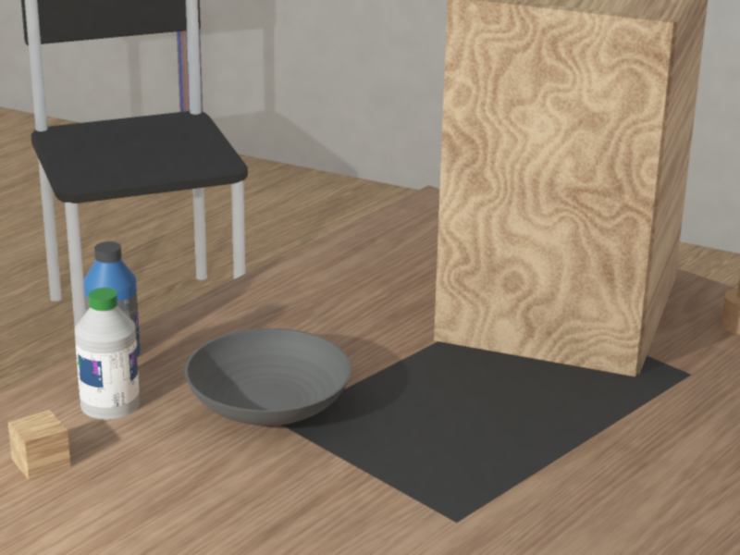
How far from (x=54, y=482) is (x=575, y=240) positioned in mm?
628

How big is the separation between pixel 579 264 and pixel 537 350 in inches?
4.97

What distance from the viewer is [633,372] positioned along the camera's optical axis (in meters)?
1.792

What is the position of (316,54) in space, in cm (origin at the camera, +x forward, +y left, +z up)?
(456.2, 15.6, 65.6)

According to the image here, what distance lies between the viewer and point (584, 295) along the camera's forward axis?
5.811ft

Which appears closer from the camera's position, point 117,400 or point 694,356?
point 117,400

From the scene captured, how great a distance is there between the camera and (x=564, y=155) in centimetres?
170.6

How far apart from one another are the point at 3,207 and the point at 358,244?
2564 mm

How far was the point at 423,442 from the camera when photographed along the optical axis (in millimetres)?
1661

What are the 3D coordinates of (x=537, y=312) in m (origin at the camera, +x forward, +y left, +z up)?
(1.800, -0.195, -0.040)

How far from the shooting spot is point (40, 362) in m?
3.658

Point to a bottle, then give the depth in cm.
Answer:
[106,358], 165.9 cm

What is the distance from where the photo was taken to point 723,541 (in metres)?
1.512

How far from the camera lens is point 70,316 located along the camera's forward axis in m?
3.860

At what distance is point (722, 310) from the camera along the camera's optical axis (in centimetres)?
190.6

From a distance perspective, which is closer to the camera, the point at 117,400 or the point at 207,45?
the point at 117,400

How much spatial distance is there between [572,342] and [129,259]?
8.242 ft
